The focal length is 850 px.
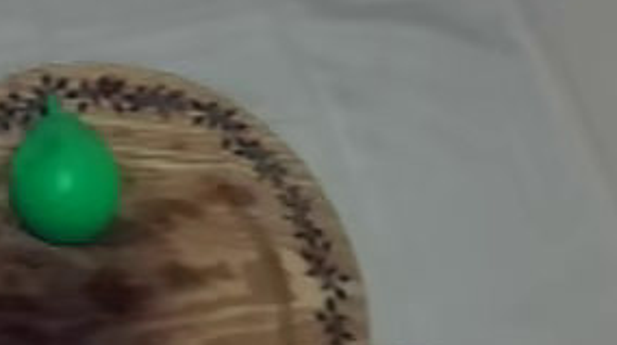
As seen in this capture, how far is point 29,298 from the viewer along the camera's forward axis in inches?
17.69

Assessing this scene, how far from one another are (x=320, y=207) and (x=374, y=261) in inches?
1.98

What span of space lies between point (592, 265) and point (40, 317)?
1.261 feet

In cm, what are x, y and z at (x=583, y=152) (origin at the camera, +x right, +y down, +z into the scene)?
(21.0, -1.6, 62.6)

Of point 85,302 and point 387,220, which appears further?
point 387,220

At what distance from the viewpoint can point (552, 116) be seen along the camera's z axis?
62.8 cm

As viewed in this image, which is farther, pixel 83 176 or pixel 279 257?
pixel 279 257

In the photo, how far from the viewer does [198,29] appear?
546mm

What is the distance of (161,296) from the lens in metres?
0.48

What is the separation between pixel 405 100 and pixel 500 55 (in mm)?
99

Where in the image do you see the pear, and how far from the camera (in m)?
(64, 181), 0.424 m

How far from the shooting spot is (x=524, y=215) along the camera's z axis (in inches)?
23.10

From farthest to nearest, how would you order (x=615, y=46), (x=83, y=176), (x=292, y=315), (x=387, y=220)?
(x=615, y=46) > (x=387, y=220) > (x=292, y=315) > (x=83, y=176)

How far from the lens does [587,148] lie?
629 millimetres

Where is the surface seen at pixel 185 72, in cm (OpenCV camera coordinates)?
(-7.9, -6.3, 53.3)

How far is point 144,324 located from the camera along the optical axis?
0.47 meters

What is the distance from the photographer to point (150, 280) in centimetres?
47.8

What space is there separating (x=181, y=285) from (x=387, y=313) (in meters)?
0.13
